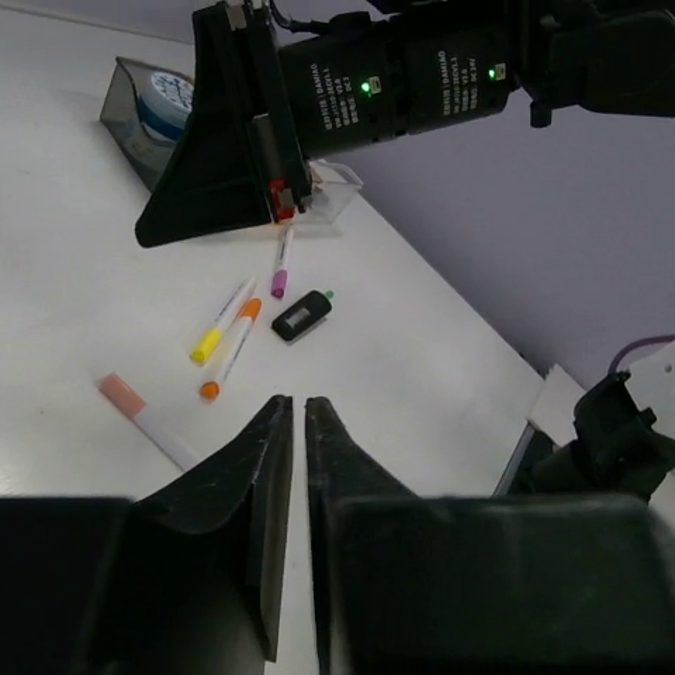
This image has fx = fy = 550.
Identify whether the pink-white pen located at x=279, y=284 is left or right of the gripper in the image.

left

Estimate how far the yellow pen located at x=204, y=350 sits to the left or right of the gripper tips. Answer in centimetres.

left: 7.7 cm

How far across, left or right, is the black highlighter from the jaws in centimetres?

right: 0.1 cm

What forward distance along the gripper's pointing direction separates the fingertips from the yellow pen located at x=204, y=350 in centimetres?

17.0 cm

